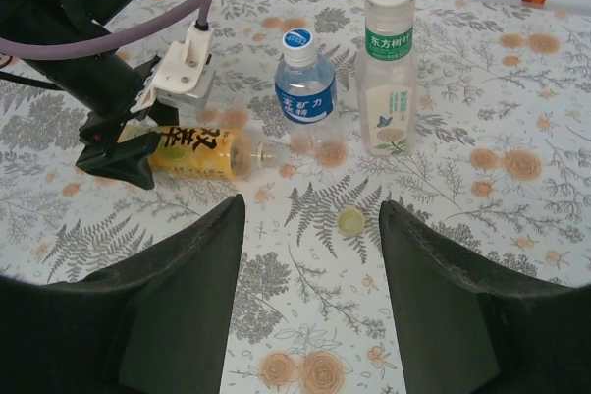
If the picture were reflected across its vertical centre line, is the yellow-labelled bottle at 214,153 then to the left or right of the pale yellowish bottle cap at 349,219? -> Right.
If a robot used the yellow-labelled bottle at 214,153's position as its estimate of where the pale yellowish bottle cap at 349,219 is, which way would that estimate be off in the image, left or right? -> Left.
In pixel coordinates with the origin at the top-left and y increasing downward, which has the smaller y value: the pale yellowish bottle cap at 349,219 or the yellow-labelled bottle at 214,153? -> The yellow-labelled bottle.
